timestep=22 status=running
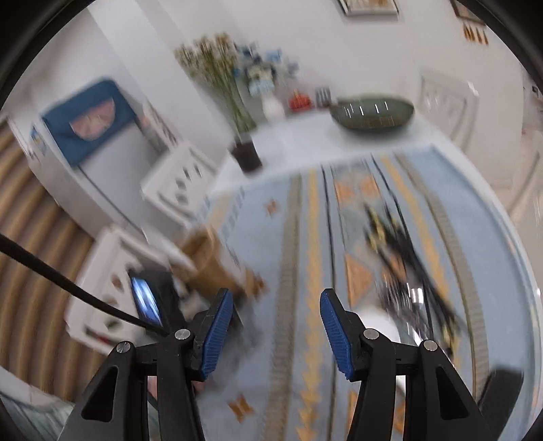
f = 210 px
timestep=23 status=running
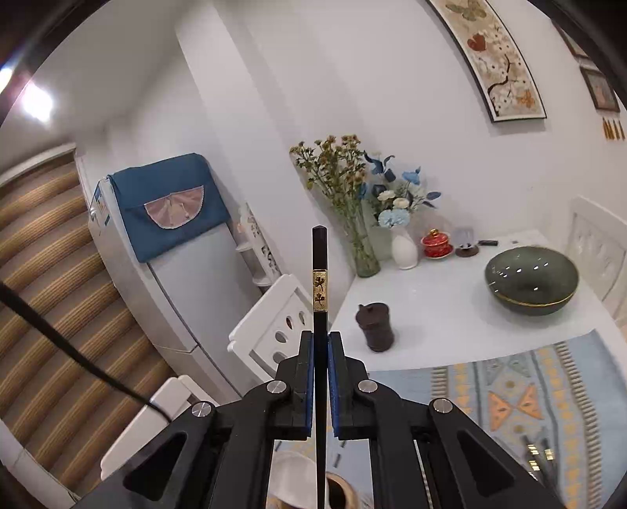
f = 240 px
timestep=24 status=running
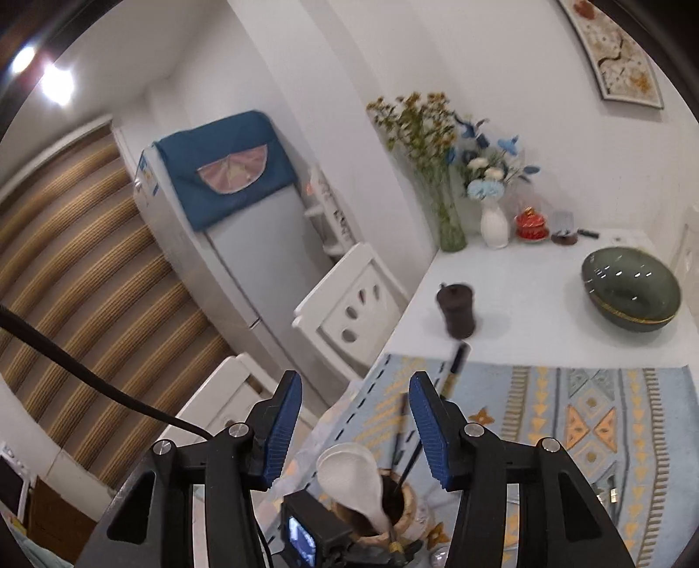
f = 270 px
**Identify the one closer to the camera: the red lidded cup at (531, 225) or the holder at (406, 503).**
holder

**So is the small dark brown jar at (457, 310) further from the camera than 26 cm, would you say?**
yes

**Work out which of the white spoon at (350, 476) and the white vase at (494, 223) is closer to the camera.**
white spoon

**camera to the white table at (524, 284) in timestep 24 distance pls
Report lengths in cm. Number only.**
58.1

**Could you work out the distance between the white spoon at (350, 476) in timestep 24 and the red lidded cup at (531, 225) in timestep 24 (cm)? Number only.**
80.9

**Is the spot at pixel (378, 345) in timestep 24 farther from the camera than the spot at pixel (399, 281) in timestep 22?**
yes

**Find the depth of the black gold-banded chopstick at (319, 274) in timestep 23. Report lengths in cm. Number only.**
9.8

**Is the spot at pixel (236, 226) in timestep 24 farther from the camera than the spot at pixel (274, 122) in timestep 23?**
yes

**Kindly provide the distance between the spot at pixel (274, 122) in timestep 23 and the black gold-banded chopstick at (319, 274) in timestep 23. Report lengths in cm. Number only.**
78.6

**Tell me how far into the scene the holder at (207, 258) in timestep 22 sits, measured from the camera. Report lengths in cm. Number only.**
27.1

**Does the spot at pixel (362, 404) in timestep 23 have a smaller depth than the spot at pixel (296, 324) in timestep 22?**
yes

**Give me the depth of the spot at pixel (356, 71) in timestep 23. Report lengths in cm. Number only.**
63.3

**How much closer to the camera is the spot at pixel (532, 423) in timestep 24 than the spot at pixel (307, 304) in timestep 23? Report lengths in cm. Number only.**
50.1

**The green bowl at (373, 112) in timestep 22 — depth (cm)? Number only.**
53.3

